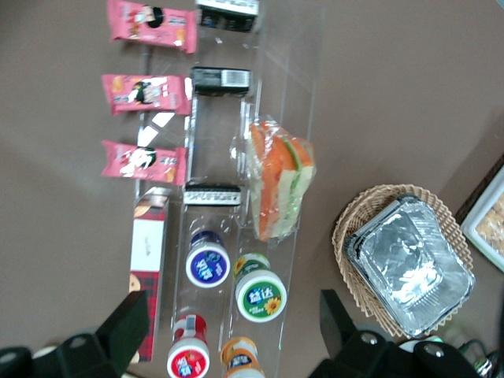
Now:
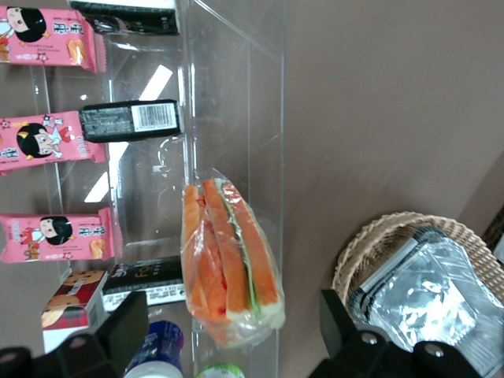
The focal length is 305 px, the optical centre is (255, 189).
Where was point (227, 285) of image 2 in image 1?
[283, 160]
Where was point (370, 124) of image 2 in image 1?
[371, 116]
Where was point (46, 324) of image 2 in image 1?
[137, 215]
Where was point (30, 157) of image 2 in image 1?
[138, 102]
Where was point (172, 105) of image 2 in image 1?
[246, 72]
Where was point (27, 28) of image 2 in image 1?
[154, 19]
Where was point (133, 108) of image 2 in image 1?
[223, 71]
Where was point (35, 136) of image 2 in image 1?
[143, 89]
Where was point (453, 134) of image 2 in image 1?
[434, 132]
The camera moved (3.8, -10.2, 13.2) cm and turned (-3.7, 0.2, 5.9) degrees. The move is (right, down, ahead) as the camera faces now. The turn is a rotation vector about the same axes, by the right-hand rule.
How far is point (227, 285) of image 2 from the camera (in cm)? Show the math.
Same point in image 1: (283, 160)
Lens distortion: small
Without the rotation = (283, 160) rotated by (3.7, -0.2, -5.9) degrees = (278, 137)
Shift in y = 137 - 285 = -148 px
Pixels from centre = 137 - 189 = -52 px
Depth = (focal length * move down - pixels from centre * move ahead) / shift = (305 * (-10.2) - (-52) * 13.2) / (-148) = (-3111 - (-686.4)) / (-148) = -2424.6 / (-148) = 16.4 cm
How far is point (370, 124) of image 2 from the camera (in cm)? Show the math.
Same point in image 1: (371, 116)
Lens distortion: small
Without the rotation = (371, 116) rotated by (3.7, -0.2, -5.9) degrees = (363, 83)
Shift in y = 83 - 124 = -41 px
Pixels from centre = 83 - 189 = -106 px
Depth = (focal length * move down - pixels from centre * move ahead) / shift = (305 * (-10.2) - (-106) * 13.2) / (-41) = (-3111 - (-1399.2)) / (-41) = -1711.8 / (-41) = 41.8 cm
